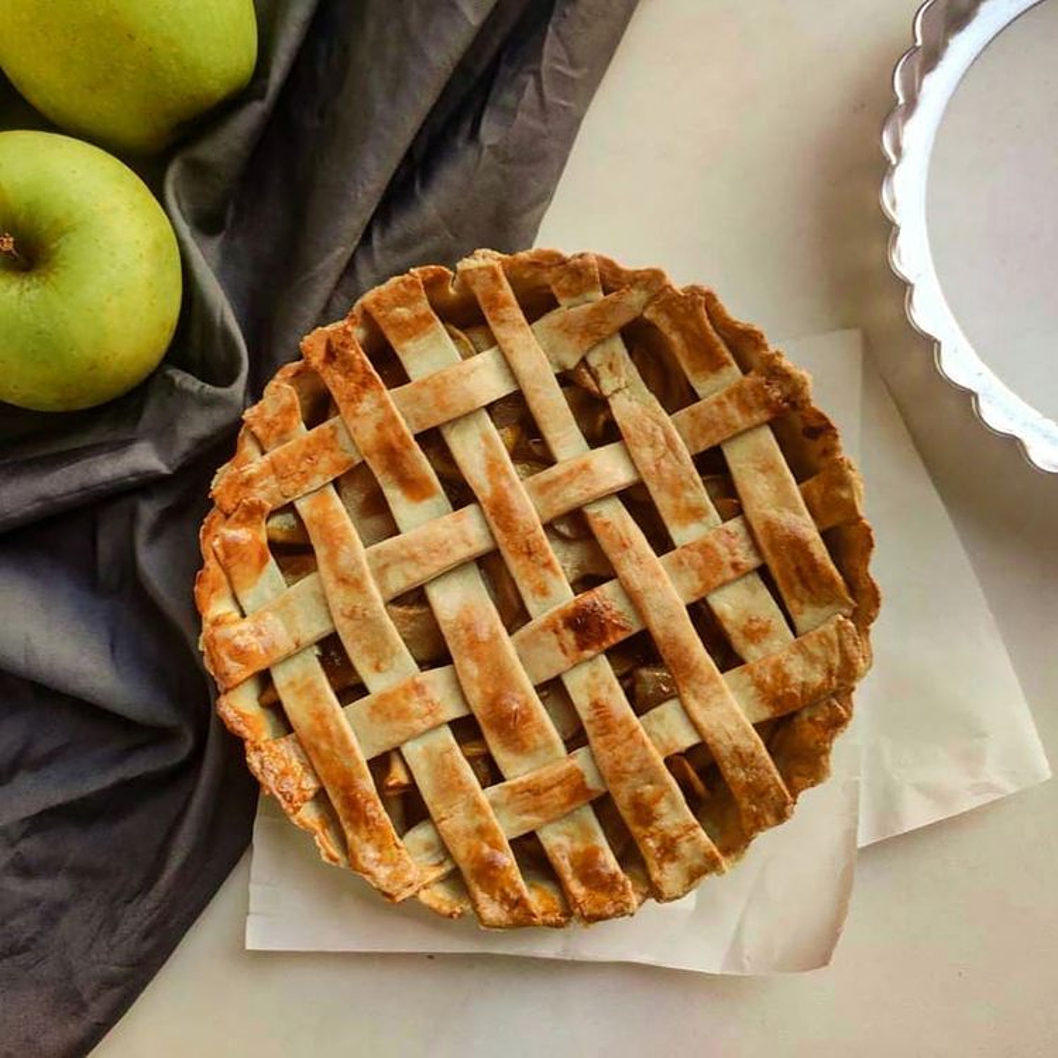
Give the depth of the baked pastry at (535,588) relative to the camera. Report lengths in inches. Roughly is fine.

Looking through the camera, the baked pastry at (535,588) is about 25 in away.

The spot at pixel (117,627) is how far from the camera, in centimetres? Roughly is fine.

The range from the camera to the spot at pixel (117,627) is 68 cm.

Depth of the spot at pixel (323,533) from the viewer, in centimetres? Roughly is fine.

The range from the camera to the spot at pixel (323,533) is 64 cm.

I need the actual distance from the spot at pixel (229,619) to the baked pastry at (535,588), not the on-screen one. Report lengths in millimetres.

The direct distance between the spot at pixel (229,619) and the baked pastry at (535,588) works out to 98 mm.

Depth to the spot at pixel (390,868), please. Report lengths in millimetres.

From the viewpoint of this photo, the spot at pixel (390,868) is 632 mm away.

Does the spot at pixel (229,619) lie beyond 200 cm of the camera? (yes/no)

No

